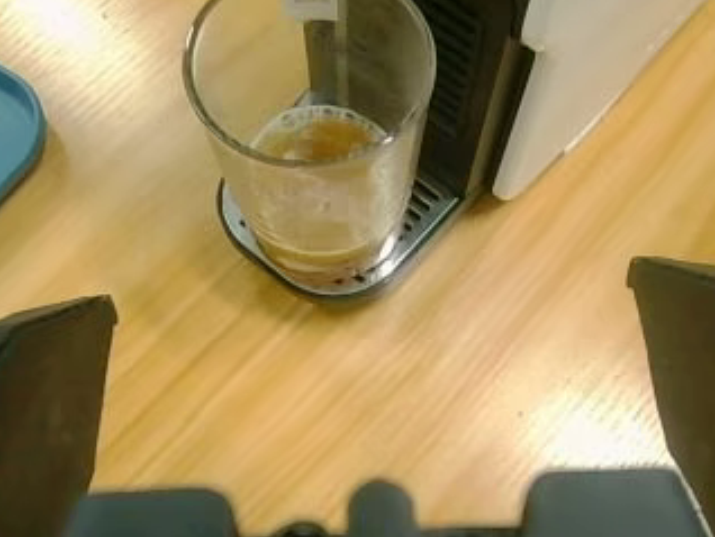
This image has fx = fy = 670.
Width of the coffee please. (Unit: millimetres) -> Looks like 42mm.
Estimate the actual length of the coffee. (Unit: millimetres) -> I make the coffee about 64mm.
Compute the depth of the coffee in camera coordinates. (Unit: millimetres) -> 199mm from the camera.
